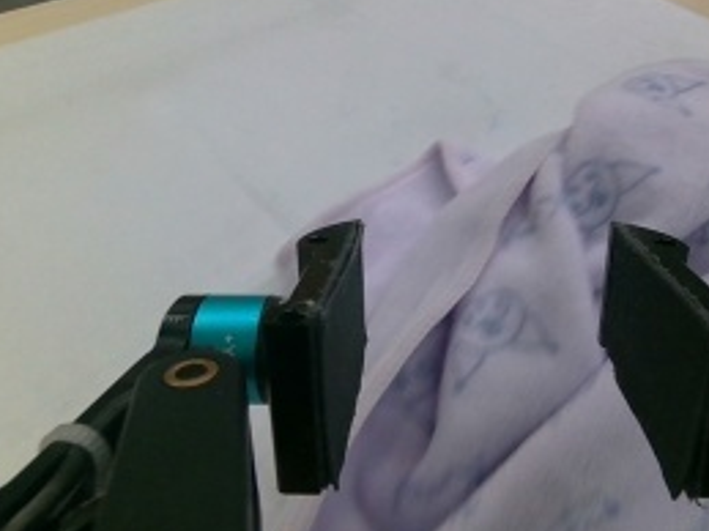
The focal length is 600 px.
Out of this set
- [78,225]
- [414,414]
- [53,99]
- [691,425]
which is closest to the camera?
[691,425]

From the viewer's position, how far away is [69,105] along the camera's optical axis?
287 mm

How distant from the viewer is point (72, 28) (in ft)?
1.08

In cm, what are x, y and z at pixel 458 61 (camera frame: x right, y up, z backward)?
(5.8, 11.3, -32.0)

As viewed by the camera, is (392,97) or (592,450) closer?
(592,450)

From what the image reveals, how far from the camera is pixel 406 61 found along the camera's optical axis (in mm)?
318

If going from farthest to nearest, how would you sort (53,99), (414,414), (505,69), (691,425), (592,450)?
1. (505,69)
2. (53,99)
3. (414,414)
4. (592,450)
5. (691,425)

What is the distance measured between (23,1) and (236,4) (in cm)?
157.5

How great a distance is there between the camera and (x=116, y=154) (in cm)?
26.5

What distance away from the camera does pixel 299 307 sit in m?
0.08

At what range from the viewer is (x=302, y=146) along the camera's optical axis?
0.27 m

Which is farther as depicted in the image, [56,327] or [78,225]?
[78,225]

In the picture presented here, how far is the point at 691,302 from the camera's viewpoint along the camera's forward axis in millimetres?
73

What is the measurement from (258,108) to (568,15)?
0.21m

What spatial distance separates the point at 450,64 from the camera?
1.045 ft

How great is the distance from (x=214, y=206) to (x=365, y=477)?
0.13 m

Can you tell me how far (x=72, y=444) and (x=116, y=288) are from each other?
0.528 feet

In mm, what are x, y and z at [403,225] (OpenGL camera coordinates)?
(20, 16, -235)

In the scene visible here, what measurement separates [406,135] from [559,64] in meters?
0.12

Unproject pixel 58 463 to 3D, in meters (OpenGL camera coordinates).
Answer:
(-0.030, -0.020, -0.065)

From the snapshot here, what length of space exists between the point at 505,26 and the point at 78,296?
27.7cm

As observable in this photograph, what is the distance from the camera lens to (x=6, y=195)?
249mm
